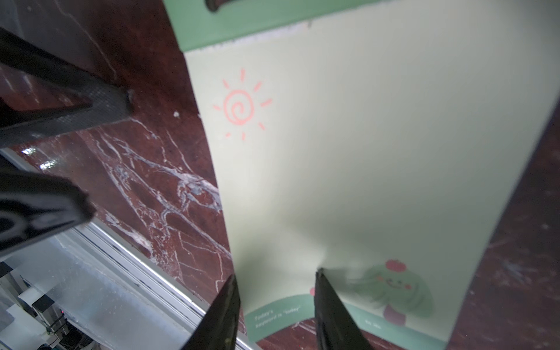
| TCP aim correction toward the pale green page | Right by 2.3 centimetres / up by 8.0 centimetres. |
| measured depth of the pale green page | 5.5 centimetres. |
